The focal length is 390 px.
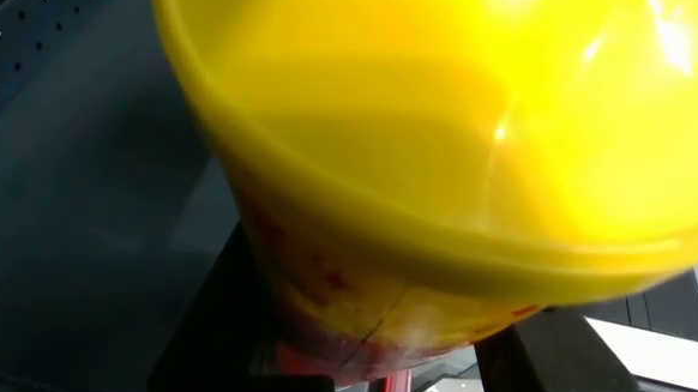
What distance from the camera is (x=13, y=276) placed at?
211mm

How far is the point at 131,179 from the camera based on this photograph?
0.254 m

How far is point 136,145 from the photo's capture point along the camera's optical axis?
0.882 feet

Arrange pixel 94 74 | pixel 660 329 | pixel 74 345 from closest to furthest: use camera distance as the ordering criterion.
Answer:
pixel 74 345 < pixel 94 74 < pixel 660 329

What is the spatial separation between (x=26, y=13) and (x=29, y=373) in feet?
0.835

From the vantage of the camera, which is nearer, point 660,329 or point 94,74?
point 94,74

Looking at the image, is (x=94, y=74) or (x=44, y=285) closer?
(x=44, y=285)

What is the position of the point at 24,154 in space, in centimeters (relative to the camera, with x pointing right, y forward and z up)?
(-21.2, 25.4, 2.7)

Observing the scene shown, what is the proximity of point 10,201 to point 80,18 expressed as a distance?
7.09 inches

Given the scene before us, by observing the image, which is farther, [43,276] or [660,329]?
[660,329]

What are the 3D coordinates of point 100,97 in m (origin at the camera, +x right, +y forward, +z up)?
(-0.183, 0.289, 0.072)

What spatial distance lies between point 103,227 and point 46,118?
0.342 feet

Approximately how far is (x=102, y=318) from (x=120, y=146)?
11.8 cm

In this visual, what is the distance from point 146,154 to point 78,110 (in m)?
0.066

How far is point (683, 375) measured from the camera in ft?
1.199

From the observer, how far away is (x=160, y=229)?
0.238 metres

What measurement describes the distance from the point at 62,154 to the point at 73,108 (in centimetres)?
4.2

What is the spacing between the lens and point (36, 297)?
20.7cm

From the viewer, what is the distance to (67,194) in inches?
9.51

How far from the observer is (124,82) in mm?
300

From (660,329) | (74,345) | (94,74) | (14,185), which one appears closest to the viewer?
(74,345)

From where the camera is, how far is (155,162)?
0.864ft

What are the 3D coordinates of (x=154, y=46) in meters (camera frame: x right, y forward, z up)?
(-0.161, 0.327, 0.123)
